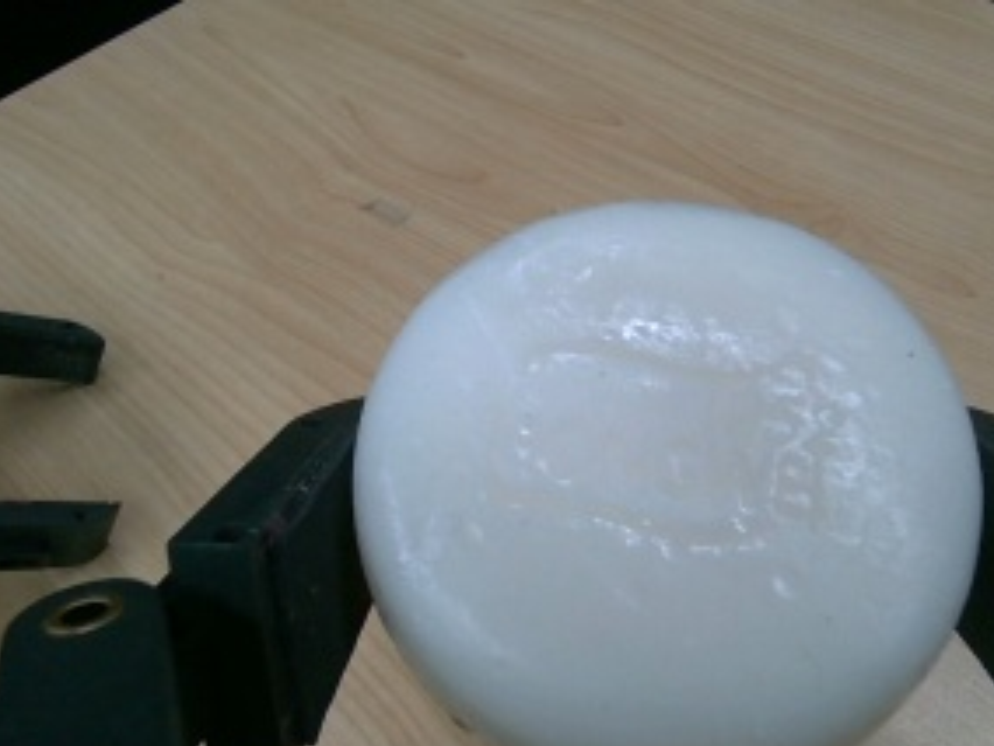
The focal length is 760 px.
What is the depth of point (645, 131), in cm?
32.6
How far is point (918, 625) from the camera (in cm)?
7.0
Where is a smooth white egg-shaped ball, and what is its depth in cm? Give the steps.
Position in the image: (670, 474)
Endpoints: (358, 500), (978, 500)
Span in the image = 978 - 358 = 620 px
True span ≈ 6.1 cm
Depth = focal length × true span / span in the image = 760 × 6.1 / 620 = 7.5 cm
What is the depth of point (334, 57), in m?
0.377
